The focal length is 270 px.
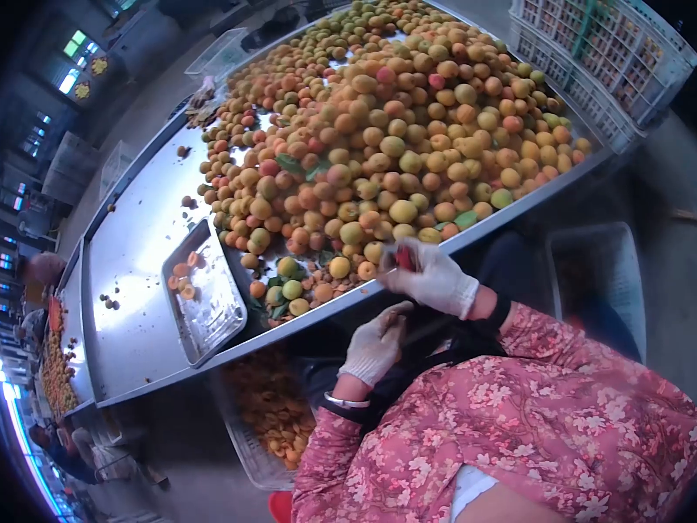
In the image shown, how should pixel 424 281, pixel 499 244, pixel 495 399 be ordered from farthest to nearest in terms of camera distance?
1. pixel 499 244
2. pixel 424 281
3. pixel 495 399

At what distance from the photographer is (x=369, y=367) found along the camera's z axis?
34.3 cm

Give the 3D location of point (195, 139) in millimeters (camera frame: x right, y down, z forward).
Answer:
(-599, -459, 832)

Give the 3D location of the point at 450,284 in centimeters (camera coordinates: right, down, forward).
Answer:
(11.8, 2.7, 29.4)

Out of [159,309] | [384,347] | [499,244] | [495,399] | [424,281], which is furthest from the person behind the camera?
[159,309]

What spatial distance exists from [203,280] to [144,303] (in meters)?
0.363

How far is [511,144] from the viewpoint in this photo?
46.8 centimetres

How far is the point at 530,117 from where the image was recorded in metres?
0.443

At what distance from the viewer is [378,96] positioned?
482 millimetres

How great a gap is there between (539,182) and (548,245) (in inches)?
8.02

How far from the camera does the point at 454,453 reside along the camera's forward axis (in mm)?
176

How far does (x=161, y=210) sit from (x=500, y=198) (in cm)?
104.5

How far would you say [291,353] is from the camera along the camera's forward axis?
2.325 feet

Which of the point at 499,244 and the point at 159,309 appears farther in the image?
the point at 159,309

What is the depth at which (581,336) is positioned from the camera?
23.5 centimetres

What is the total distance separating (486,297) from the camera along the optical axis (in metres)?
0.294

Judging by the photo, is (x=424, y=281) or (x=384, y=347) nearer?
(x=424, y=281)

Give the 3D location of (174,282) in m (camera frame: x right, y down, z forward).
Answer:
(-0.518, 0.065, 0.672)

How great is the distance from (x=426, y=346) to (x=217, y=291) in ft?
1.751

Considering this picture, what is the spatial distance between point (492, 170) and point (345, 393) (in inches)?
19.11

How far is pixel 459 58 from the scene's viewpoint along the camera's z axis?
42.1 centimetres

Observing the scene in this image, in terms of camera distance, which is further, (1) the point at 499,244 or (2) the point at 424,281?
(1) the point at 499,244

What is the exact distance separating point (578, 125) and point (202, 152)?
1.176m
